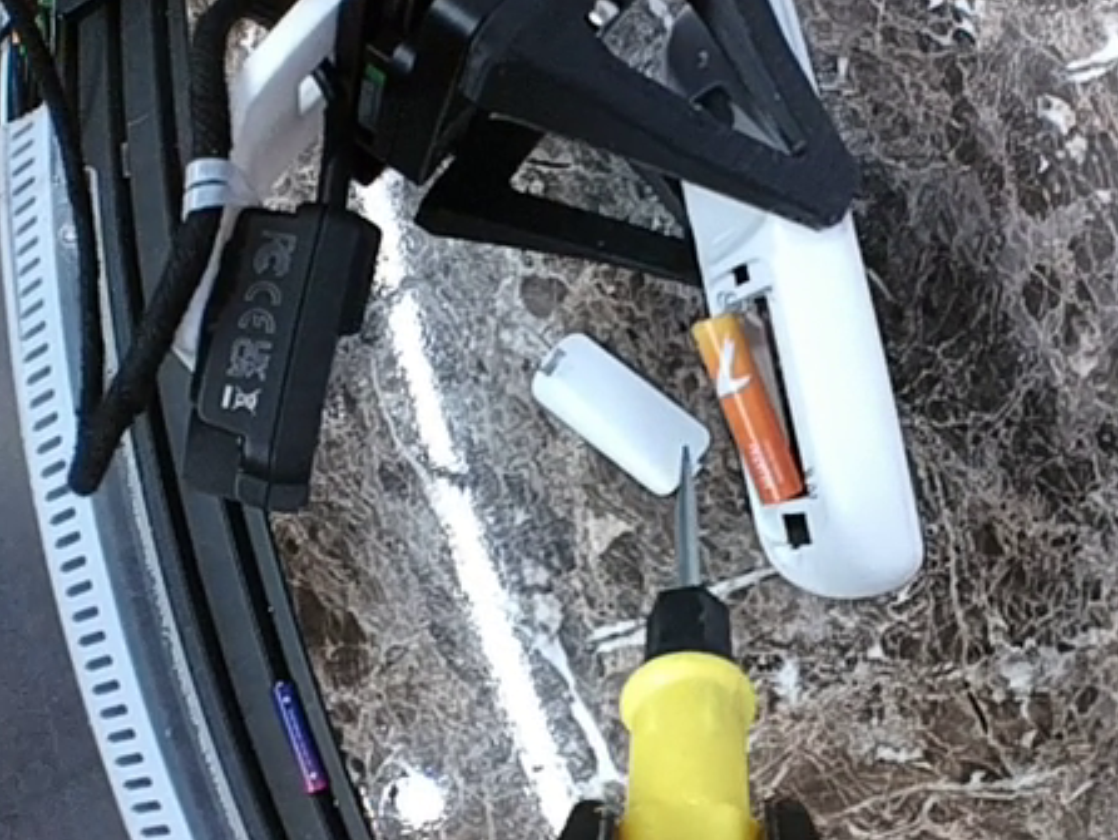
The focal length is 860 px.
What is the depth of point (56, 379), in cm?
31.3
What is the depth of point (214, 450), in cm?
12.9
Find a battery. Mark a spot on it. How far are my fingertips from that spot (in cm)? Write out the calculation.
Where the fingertips would meet: pixel (688, 837), depth ≈ 9.4 cm
Battery: pixel (723, 342), depth ≈ 18.8 cm
Ahead = object depth − fingertip depth = 18.8 − 9.4 = 9.4 cm
Right of the fingertips ≈ 0.8 cm
Down from the fingertips ≈ -6.5 cm
Total distance = √(ahead² + right² + down²) = √(9.4² + 0.8² + (-6.5)²) = 11.5 cm
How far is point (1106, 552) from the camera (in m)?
0.271
